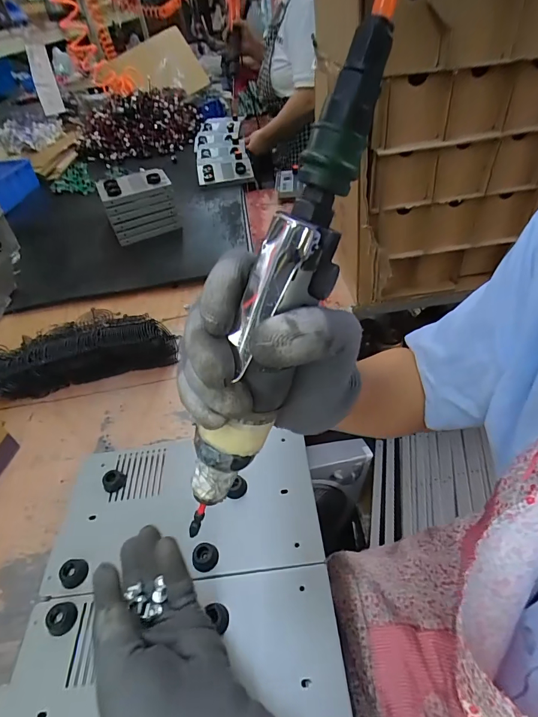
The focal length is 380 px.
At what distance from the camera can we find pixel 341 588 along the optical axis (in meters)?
0.478

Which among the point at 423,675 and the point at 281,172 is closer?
the point at 423,675

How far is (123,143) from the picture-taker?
3.768 feet

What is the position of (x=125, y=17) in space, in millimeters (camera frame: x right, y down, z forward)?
(-499, -1187, 1320)

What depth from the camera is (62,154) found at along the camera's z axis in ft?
3.797

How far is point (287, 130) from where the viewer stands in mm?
1183

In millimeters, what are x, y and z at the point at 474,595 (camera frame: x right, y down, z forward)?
(112, 130, 207)

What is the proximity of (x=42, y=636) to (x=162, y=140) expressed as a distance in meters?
1.209

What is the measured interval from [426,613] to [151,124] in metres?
1.295

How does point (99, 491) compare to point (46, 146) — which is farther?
point (46, 146)

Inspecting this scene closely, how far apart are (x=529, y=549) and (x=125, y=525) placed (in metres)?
0.357

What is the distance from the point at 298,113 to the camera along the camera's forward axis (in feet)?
3.713

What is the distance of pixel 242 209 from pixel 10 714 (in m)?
0.919

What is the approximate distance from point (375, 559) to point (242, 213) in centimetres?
76.8

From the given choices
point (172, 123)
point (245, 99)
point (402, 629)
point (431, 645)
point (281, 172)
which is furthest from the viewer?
point (245, 99)

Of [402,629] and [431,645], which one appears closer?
[431,645]

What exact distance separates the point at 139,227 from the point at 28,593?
702 mm

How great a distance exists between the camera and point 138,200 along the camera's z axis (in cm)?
79.2

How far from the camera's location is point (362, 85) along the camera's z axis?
14.7cm

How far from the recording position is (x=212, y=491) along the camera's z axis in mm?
228

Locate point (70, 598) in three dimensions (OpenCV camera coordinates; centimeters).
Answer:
(-18.5, 22.4, 35.3)

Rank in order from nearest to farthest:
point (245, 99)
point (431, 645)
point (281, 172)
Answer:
point (431, 645), point (281, 172), point (245, 99)

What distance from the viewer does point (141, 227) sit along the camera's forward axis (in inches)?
33.11
